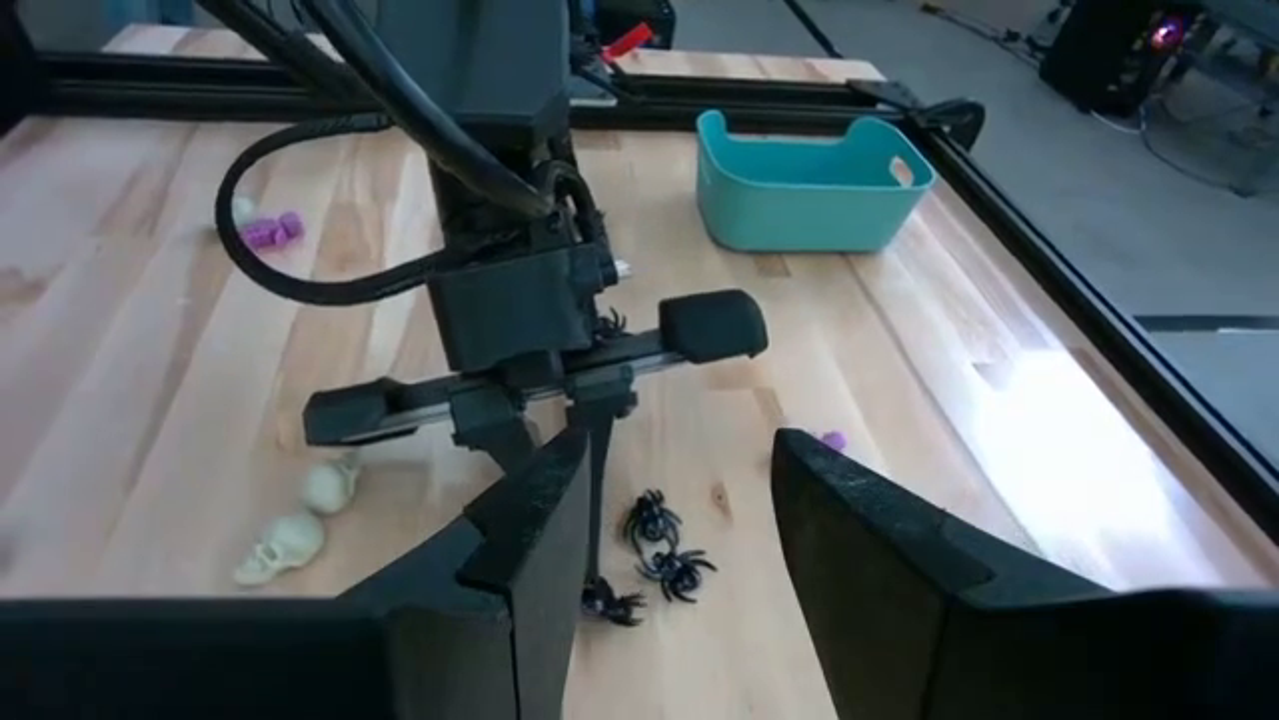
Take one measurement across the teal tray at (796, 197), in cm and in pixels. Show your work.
True span ≈ 15.9 cm
Edge pixels: (698, 181), (934, 181)
Span in the image = 934 − 698 = 236 px
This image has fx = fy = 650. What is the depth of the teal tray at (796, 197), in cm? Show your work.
Distance from the camera = focal length × true span ÷ span in the image = 650 × 15.9 ÷ 236 = 43.8 cm
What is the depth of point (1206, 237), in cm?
226.0
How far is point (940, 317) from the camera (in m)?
0.421
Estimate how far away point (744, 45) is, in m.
3.014
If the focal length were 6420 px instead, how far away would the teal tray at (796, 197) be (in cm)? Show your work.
Distance from the camera = focal length × true span ÷ span in the image = 6420 × 15.9 ÷ 236 = 432.5 cm
